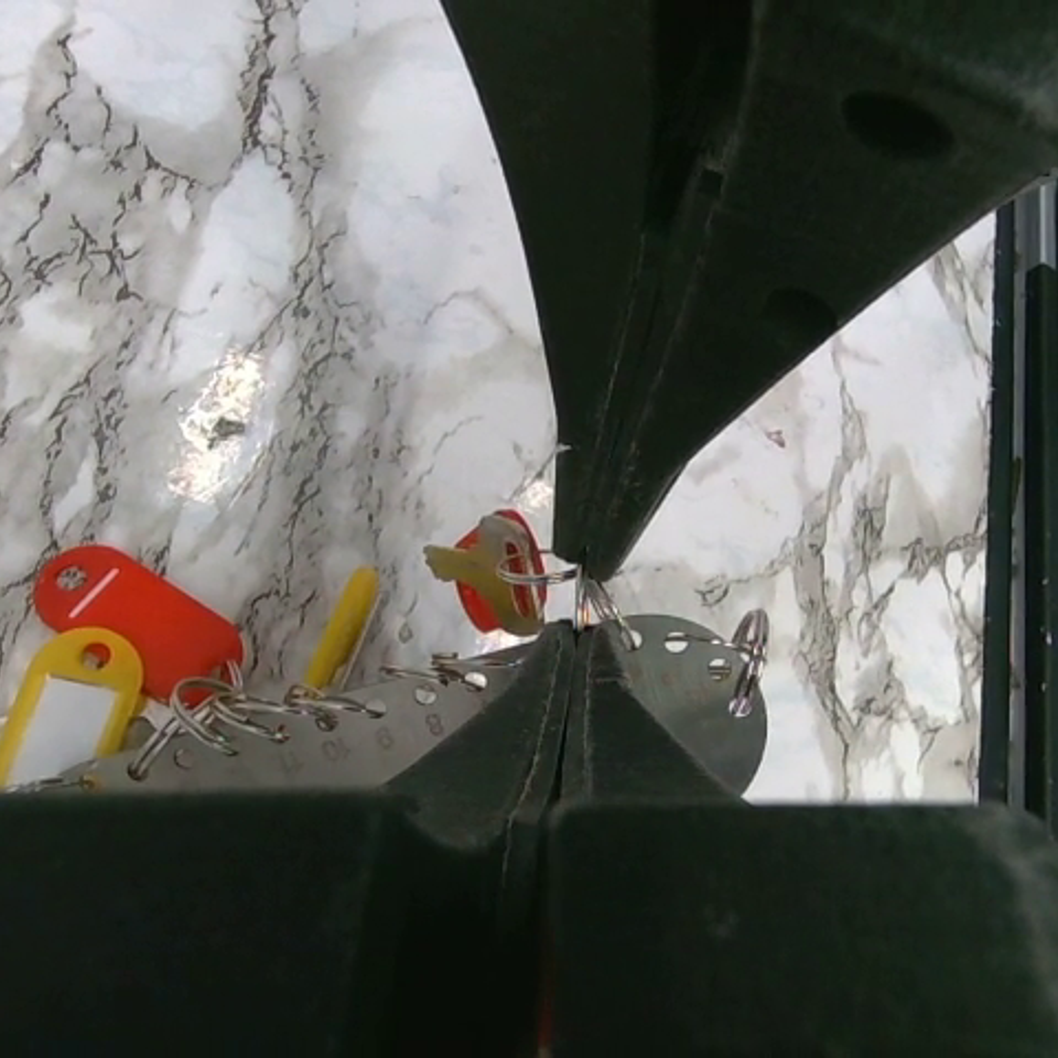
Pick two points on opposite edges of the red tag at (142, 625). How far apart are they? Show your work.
Physical size ≈ 4.3 cm
Edge pixels: (51, 562), (210, 673)
Size in pixels = √((210 - 51)² + (673 - 562)²) = 194 px
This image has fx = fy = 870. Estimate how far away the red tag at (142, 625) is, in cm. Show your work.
Distance = focal length × physical size / size in pixels = 870 × 4.3 / 194 = 19.3 cm
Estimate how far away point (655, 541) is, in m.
0.28
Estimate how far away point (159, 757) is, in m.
0.16
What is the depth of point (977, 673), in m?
0.33
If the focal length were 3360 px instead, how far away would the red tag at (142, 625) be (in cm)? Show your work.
Distance = focal length × physical size / size in pixels = 3360 × 4.3 / 194 = 74.5 cm
